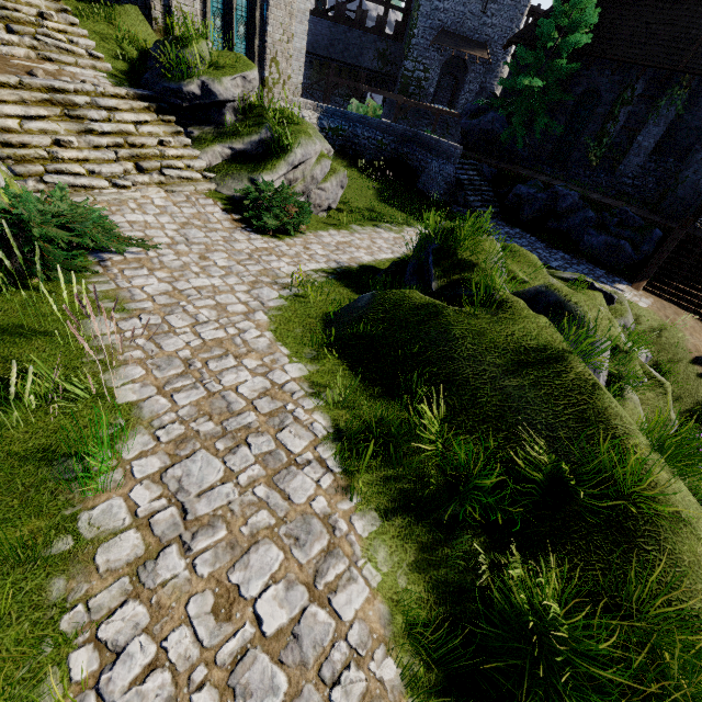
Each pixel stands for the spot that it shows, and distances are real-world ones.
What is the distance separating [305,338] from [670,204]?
21.6 meters

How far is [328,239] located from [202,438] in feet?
24.9

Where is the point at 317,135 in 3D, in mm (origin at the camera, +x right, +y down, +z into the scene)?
(-1107, -7129, 11609)

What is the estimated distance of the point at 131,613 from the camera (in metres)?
2.56

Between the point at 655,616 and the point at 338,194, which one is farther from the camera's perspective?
the point at 338,194

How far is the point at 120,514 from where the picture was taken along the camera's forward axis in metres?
3.03

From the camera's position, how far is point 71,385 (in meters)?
3.66

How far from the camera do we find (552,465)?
3.98m

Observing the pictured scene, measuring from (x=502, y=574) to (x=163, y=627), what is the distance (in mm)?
3029

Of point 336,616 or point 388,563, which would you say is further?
point 388,563

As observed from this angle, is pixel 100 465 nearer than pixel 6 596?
No

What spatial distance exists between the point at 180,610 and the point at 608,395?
16.2ft

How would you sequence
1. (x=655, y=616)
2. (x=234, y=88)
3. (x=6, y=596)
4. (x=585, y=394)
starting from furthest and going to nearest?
(x=234, y=88)
(x=585, y=394)
(x=655, y=616)
(x=6, y=596)

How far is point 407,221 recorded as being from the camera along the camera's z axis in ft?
48.3

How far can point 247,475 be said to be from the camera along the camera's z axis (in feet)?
11.7

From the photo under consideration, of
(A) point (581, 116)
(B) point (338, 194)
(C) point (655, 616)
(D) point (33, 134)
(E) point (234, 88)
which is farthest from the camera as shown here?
(A) point (581, 116)

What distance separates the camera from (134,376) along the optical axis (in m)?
4.23

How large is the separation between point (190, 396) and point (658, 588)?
200 inches

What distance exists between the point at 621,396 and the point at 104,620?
32.4ft

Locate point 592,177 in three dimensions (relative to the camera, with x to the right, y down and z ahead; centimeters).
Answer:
(1478, -1063, 2145)

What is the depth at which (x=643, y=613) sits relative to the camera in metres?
3.02

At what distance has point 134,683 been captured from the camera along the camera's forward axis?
2.32 meters

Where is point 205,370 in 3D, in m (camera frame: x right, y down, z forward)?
(-1.91, 0.25, 4.62)
